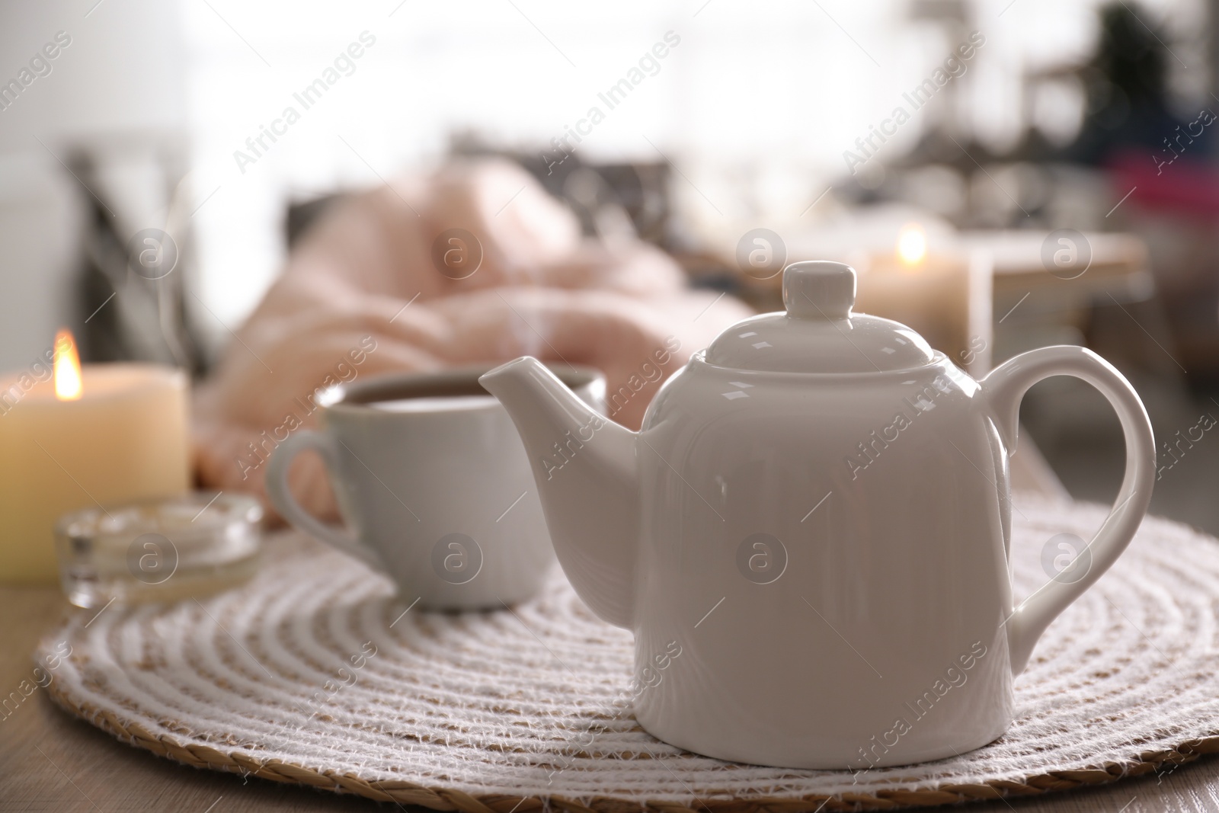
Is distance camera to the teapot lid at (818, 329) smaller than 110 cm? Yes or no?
Yes.
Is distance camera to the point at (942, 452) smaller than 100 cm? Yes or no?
Yes.
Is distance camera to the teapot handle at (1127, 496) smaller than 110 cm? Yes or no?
Yes.
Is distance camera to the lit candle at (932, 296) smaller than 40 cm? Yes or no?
No.
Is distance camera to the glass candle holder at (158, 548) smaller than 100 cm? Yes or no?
Yes.
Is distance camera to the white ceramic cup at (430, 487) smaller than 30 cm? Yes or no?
No.
